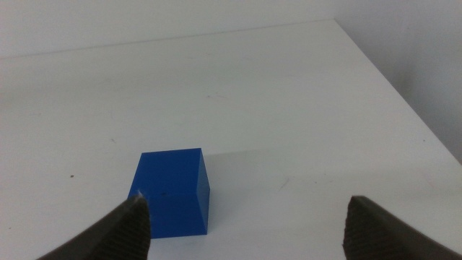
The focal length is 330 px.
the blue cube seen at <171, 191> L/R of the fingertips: left
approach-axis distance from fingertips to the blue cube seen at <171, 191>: 10.9 cm
